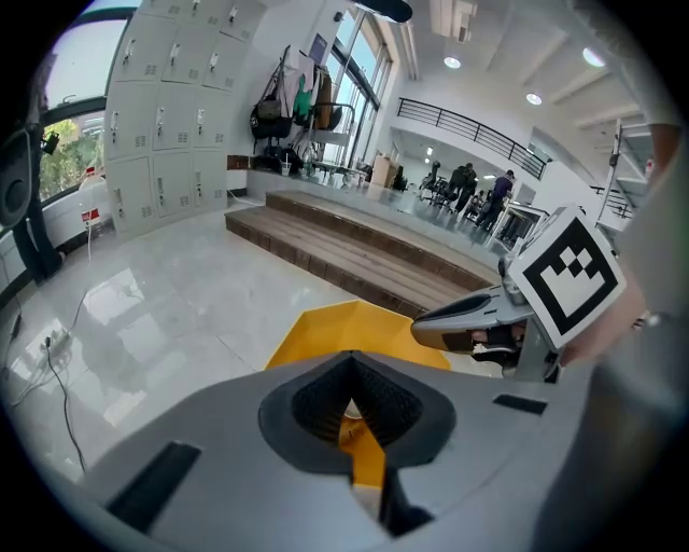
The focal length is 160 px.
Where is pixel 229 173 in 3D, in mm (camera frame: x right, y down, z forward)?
(-1192, -1044, 1297)

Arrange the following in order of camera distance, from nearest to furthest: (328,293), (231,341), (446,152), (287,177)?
1. (231,341)
2. (328,293)
3. (287,177)
4. (446,152)

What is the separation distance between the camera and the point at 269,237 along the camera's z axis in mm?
760

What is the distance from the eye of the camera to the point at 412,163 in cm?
523.5

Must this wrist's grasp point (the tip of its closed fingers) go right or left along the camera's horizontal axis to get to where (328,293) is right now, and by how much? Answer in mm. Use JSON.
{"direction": "left", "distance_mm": 79}

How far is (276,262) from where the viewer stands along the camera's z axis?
2.483ft

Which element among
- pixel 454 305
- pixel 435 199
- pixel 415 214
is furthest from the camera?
pixel 435 199

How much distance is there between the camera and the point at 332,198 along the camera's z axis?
48.76 inches

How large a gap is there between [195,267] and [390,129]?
709.0cm

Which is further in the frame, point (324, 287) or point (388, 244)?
point (388, 244)

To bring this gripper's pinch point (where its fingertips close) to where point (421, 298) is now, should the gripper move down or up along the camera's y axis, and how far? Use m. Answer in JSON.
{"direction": "down", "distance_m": 0.044}

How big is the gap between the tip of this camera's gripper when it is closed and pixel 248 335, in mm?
457

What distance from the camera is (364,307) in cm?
25.9

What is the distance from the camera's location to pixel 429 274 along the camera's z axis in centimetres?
81.9

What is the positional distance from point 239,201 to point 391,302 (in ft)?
5.587

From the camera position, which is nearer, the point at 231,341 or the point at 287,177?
the point at 231,341

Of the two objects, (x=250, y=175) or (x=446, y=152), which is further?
(x=446, y=152)

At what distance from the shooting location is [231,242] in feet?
2.646

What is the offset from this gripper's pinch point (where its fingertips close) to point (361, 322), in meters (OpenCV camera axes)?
(0.018, 0.029, 0.161)

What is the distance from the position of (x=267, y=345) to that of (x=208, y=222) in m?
1.072

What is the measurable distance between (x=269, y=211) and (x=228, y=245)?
37.6 cm

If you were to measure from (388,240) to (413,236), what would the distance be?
22.8 cm

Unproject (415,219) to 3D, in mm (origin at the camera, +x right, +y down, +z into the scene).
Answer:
(488, -390, 1065)

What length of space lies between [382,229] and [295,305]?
2.146 ft

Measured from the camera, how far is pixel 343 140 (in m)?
1.429

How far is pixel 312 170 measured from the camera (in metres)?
1.788

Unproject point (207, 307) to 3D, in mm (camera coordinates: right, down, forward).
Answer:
(-475, 114, 451)
